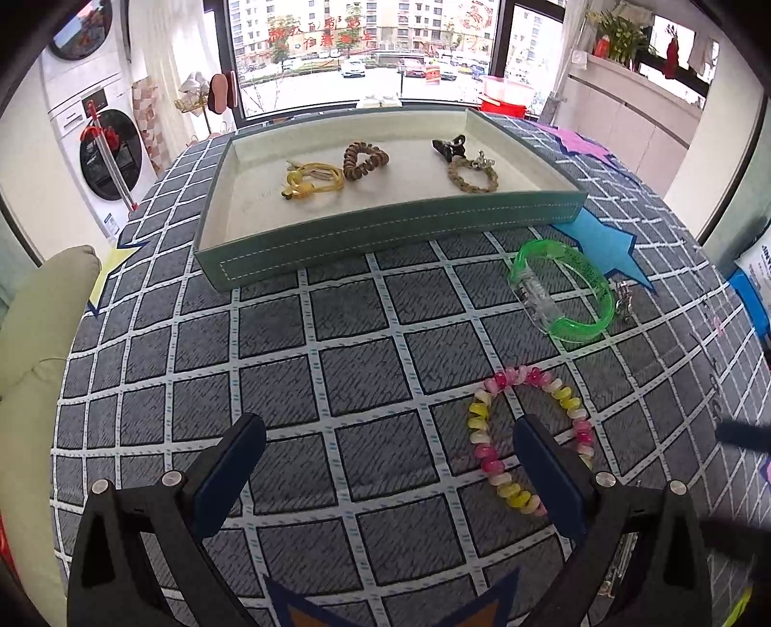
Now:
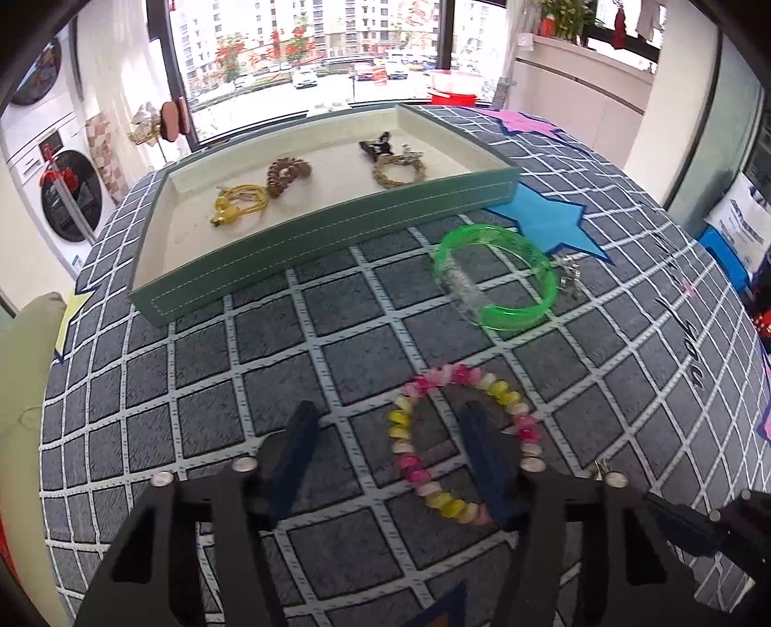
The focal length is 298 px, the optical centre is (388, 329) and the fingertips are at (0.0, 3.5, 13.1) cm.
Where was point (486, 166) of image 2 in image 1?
[555, 184]
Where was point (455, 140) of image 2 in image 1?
[523, 152]
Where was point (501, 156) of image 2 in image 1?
[569, 177]
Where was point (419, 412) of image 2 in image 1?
[495, 406]
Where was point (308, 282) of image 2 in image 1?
[390, 270]
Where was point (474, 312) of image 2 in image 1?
[544, 321]
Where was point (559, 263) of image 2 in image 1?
[613, 287]
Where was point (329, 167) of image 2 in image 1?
[403, 159]
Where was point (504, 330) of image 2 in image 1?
[568, 342]
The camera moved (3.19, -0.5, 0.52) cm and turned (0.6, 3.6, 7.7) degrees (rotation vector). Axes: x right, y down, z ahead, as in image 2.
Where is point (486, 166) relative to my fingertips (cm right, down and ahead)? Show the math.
Match in image 1: (555, 184)
Lens distortion: too large to triangulate
Estimated depth ≈ 22.7 cm
Right of the camera ≈ 8.8 cm
Down from the camera ≈ -14.6 cm
Offset = (right, down, depth) - fingertips = (8.8, -14.6, 22.7) - (0.0, 3.5, 13.1) = (8.8, -18.1, 9.6) cm
Between the fingers? no
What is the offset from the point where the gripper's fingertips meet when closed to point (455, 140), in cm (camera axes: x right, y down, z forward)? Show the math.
Match in image 1: (523, 152)
Lens distortion: too large to triangulate
Estimated depth ≈ 24.6 cm
Right of the camera ≈ 6.6 cm
Down from the camera ≈ -18.7 cm
Offset = (right, down, depth) - fingertips = (6.6, -18.7, 24.6) - (0.0, 3.5, 13.1) = (6.6, -22.2, 11.5) cm
Between the fingers? no
